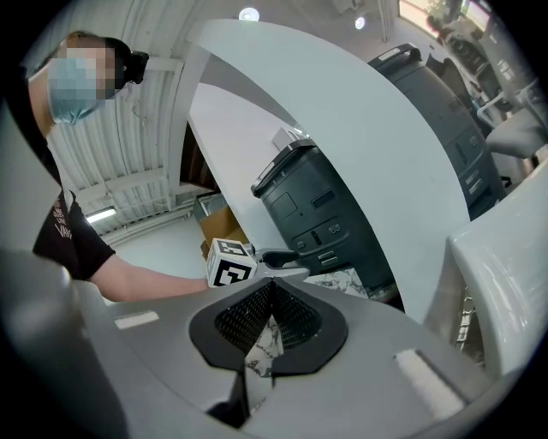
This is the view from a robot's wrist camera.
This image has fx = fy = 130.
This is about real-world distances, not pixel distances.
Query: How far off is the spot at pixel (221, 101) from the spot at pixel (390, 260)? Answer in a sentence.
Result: The estimated distance from the spot at pixel (221, 101) to the spot at pixel (390, 260) is 2653 mm.
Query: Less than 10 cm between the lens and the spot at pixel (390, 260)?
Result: no
